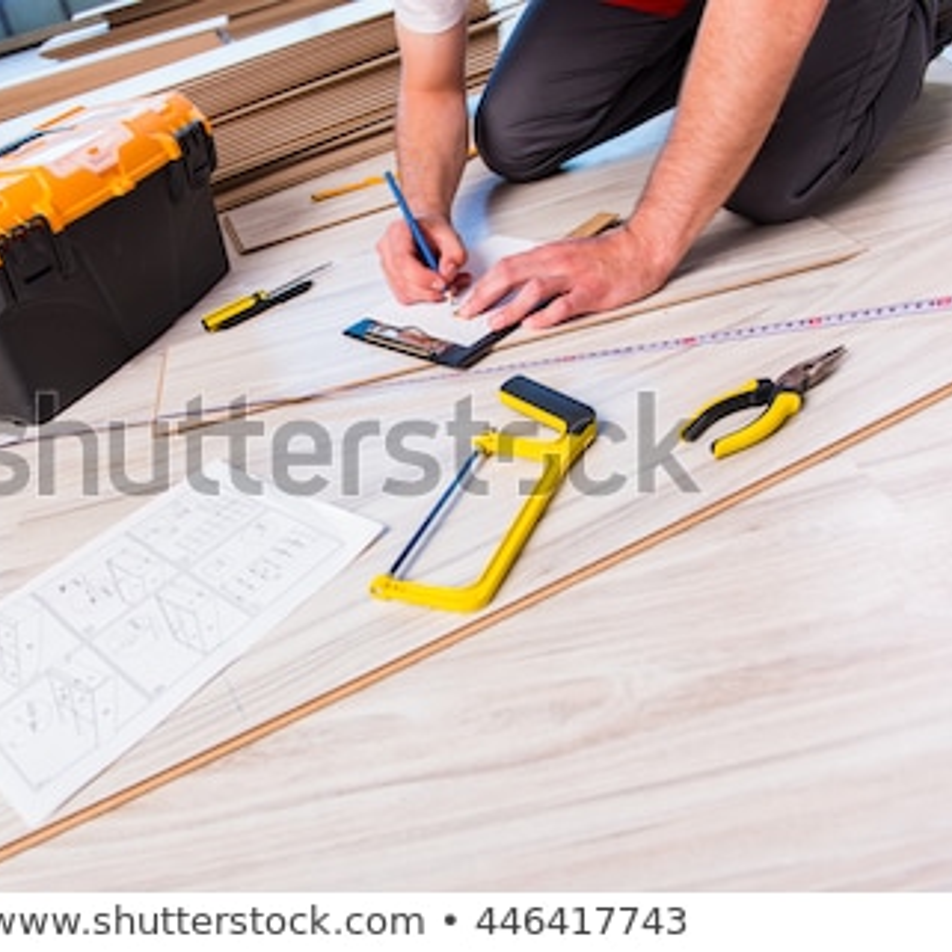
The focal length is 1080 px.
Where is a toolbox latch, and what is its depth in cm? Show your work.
Pixel: (28, 253)
Endpoints: (16, 298), (40, 217)
Size in pixels = √((40 − 16)² + (298 − 217)²) = 84 px
Physical size ≈ 7.2 cm
Distance = focal length × physical size ÷ size in pixels = 1080 × 7.2 ÷ 84 = 92.6 cm
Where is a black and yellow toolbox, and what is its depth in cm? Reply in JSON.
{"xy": [45, 256], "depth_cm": 95.1}
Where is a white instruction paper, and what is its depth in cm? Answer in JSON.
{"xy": [129, 630], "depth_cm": 72.4}
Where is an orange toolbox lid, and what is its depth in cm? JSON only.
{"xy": [16, 194], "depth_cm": 94.3}
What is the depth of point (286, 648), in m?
0.695
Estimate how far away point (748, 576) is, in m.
0.667
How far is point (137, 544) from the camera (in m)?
0.796
